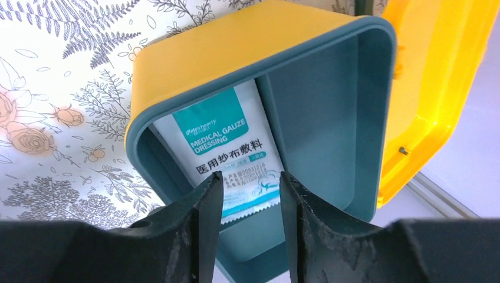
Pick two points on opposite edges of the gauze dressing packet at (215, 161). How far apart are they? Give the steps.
Real size ≈ 5.9 cm
Edges: (185, 175), (272, 137)
Size in pixels = √((272 − 185)² + (175 − 137)²) = 95 px
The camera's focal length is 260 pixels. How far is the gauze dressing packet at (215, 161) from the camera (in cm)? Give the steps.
Depth = focal length × real size ÷ size in pixels = 260 × 5.9 ÷ 95 = 16.1 cm
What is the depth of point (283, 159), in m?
0.172
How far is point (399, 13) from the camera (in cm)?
14.7
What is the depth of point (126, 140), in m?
0.116
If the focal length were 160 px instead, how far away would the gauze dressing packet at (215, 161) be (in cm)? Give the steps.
Depth = focal length × real size ÷ size in pixels = 160 × 5.9 ÷ 95 = 9.9 cm
